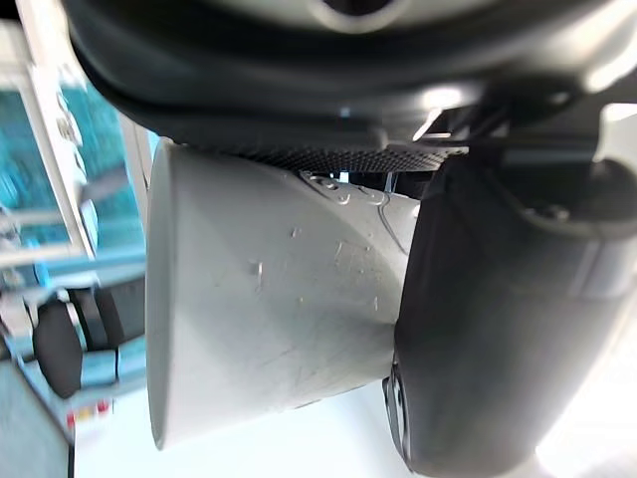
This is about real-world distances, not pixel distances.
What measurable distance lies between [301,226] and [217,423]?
1.81 inches

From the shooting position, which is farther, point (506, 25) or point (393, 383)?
point (393, 383)

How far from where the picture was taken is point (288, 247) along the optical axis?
65 millimetres

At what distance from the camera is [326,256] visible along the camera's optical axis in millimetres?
68

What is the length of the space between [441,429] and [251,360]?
0.042 meters

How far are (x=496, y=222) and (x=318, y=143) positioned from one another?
33mm

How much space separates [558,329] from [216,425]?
6.7 centimetres

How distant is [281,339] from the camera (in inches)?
2.44

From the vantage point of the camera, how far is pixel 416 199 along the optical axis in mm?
97

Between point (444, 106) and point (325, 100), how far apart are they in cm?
1.8

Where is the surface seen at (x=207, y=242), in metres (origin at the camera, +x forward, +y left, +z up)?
(0.058, 0.024, 0.002)

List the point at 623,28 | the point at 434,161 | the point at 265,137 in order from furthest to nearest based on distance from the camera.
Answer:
the point at 434,161 > the point at 265,137 > the point at 623,28

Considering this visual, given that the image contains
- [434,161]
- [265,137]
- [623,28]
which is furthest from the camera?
[434,161]

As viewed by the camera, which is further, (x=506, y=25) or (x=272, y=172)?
(x=272, y=172)

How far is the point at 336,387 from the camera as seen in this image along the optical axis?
7.3 cm

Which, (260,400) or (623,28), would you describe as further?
(260,400)

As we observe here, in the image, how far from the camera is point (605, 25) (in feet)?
0.112

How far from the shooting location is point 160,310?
0.060 m

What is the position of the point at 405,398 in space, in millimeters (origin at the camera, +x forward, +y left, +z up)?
(69, -17, -34)

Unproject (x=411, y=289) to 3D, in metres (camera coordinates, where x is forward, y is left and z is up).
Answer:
(0.062, -0.017, -0.007)

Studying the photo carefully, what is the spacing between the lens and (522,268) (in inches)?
1.70

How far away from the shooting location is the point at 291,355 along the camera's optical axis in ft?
0.209

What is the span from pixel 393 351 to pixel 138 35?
78mm
